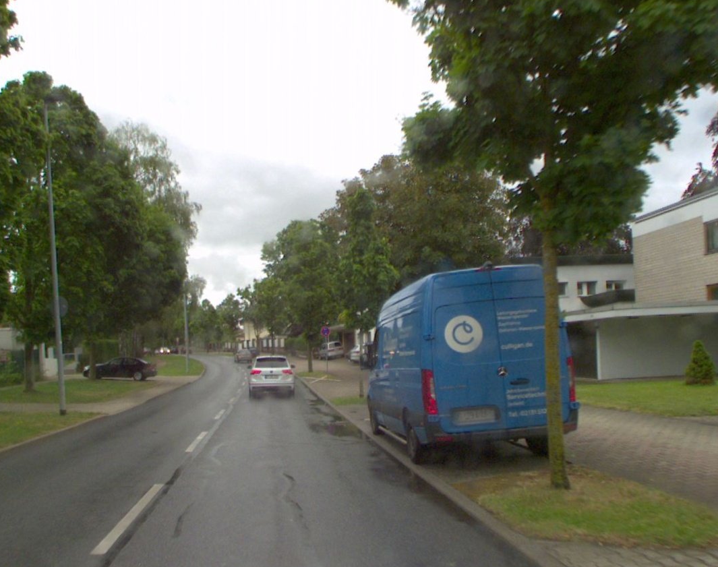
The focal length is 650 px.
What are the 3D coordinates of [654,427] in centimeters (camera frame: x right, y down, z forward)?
(475, 241, 1149)

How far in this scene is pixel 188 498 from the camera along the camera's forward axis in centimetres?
695

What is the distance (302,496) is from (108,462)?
158 inches

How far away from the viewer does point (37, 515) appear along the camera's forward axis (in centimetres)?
606

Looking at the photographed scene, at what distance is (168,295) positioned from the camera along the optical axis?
34.1m

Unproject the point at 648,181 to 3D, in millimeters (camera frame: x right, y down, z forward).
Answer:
(2883, -984, 7456)

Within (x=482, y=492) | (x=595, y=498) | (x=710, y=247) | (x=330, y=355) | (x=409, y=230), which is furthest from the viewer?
(x=330, y=355)

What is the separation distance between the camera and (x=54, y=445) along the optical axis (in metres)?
11.4

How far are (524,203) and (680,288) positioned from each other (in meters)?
26.5

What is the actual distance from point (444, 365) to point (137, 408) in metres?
14.6

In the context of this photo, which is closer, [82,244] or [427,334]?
[427,334]

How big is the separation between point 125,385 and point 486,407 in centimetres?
2737

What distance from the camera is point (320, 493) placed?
7.32m

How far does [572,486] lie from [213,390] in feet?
82.2

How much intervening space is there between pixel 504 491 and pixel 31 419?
42.3ft

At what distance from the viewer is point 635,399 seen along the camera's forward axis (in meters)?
15.8

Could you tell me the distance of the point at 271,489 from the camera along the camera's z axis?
300 inches

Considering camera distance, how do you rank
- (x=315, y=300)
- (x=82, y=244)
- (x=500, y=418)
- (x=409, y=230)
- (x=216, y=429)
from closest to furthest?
(x=500, y=418) → (x=216, y=429) → (x=82, y=244) → (x=409, y=230) → (x=315, y=300)

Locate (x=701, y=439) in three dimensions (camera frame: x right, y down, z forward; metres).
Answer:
(4.78, 2.25, 10.08)

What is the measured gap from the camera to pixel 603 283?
175ft

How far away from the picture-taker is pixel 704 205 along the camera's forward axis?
2969 centimetres

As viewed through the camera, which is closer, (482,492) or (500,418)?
(482,492)

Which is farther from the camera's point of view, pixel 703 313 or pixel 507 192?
pixel 703 313
